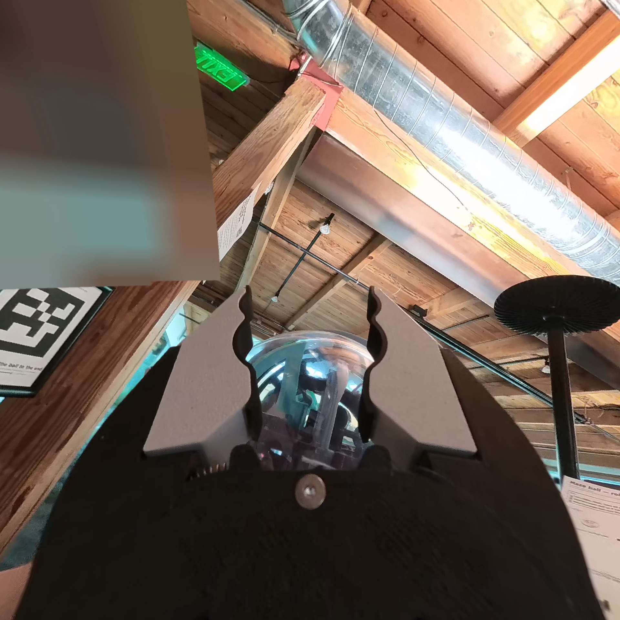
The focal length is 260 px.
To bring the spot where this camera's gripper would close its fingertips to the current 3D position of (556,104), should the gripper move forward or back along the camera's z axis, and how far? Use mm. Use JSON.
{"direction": "forward", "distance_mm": 1269}

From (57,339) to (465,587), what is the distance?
0.850 meters

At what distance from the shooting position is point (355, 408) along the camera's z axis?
0.458ft

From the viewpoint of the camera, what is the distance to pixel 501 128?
5.569 feet

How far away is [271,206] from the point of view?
2885mm

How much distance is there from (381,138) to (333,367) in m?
1.973

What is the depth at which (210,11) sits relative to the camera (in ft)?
4.811

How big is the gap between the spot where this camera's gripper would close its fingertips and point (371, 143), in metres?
1.970

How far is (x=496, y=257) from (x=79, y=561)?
2.628m

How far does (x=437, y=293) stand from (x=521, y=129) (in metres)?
2.143

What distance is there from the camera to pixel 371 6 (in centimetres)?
161.3

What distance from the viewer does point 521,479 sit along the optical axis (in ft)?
0.181

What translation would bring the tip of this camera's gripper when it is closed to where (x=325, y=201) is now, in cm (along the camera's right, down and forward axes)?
(17.6, -120.4, 276.5)

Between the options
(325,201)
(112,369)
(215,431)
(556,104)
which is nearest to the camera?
(215,431)

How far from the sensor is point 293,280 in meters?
4.490

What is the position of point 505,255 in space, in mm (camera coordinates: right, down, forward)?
(1553, -435, 2067)

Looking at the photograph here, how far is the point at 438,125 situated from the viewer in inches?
52.64

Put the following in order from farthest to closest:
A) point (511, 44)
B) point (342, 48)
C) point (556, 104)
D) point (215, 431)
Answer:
1. point (511, 44)
2. point (556, 104)
3. point (342, 48)
4. point (215, 431)

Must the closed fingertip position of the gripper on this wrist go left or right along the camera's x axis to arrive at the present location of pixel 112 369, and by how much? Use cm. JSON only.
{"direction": "left", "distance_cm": 54.8}

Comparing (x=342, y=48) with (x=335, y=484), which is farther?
(x=342, y=48)

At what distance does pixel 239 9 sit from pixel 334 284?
8.920ft

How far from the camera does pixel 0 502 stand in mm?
565

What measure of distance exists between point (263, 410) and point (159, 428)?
0.087m

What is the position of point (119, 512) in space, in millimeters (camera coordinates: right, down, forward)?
(-36, 39, 49)

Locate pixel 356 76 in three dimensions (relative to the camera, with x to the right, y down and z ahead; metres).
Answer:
(0.231, -1.155, 1.288)

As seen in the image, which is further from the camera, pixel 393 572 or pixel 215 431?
pixel 215 431

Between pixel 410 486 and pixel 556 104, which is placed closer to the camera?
pixel 410 486
